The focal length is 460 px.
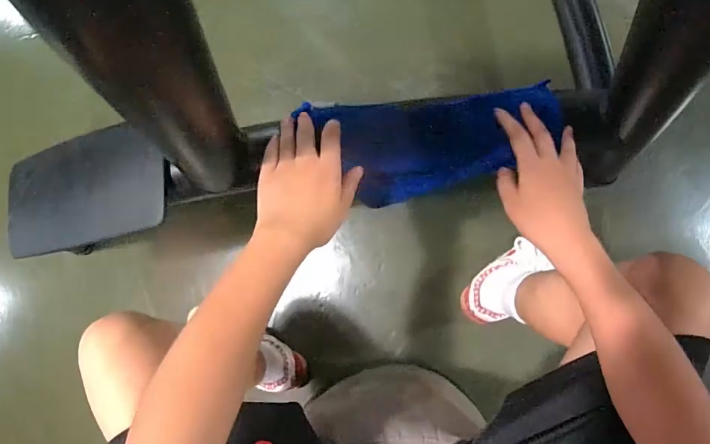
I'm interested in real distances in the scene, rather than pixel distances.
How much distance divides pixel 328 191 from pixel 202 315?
0.511 ft

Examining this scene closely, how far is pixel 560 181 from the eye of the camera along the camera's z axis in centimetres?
38.7

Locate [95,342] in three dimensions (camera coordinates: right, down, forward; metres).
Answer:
(-0.247, 0.104, 0.372)

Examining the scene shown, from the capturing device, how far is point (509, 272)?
2.109ft

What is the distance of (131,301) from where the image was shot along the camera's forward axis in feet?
2.724

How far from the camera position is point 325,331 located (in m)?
0.784

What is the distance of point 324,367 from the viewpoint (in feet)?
2.558

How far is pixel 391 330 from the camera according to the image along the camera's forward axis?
77.4 centimetres

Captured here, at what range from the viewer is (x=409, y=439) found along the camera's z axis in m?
0.422

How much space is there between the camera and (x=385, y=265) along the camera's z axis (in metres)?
0.784

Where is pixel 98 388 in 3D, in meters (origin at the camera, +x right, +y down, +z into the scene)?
(-0.241, 0.143, 0.357)

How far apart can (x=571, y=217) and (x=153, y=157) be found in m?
0.425

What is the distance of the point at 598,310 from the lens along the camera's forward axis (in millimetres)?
318

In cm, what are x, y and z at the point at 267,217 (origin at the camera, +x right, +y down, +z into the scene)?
(-7.1, -0.4, 37.1)
